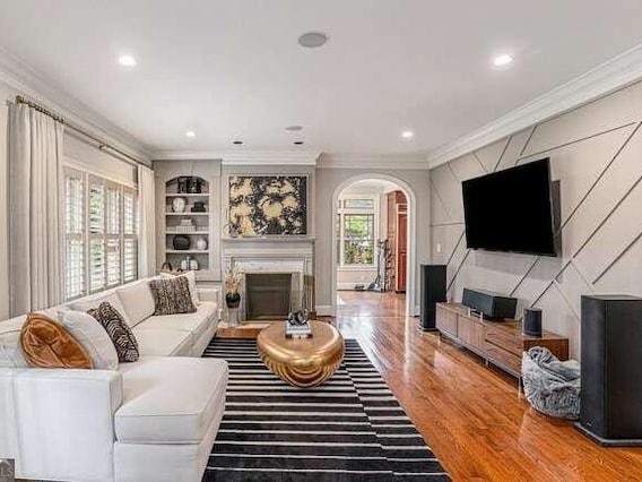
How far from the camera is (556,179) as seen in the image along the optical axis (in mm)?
3986

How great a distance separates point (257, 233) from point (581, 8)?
495cm

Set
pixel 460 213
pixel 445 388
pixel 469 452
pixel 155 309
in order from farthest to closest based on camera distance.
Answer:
pixel 460 213, pixel 155 309, pixel 445 388, pixel 469 452

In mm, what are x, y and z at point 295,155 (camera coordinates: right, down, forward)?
(-404, -1342, 6380)

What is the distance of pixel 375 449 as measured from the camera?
2626 millimetres

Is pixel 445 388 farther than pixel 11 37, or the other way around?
pixel 445 388

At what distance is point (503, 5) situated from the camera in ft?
7.65

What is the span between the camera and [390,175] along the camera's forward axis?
698cm

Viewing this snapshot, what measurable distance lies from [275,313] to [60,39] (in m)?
4.78

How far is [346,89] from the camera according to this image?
366 centimetres

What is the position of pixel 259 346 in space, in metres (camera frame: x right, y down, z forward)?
(-0.58, 0.98, 3.77)

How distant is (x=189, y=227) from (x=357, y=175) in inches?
115

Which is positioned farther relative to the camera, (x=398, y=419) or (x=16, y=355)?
(x=398, y=419)

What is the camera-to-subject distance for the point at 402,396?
3562 mm

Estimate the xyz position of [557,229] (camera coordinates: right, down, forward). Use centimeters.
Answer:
(225, -11, 397)

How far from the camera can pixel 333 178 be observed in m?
6.89

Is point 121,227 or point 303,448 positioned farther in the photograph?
point 121,227

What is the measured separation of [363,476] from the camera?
2.33 meters

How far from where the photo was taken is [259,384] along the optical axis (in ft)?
12.2

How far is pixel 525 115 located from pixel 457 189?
1.85 metres

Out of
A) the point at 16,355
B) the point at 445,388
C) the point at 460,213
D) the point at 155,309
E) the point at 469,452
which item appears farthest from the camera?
the point at 460,213

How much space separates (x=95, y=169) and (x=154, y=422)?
3.46 meters

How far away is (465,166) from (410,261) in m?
1.95
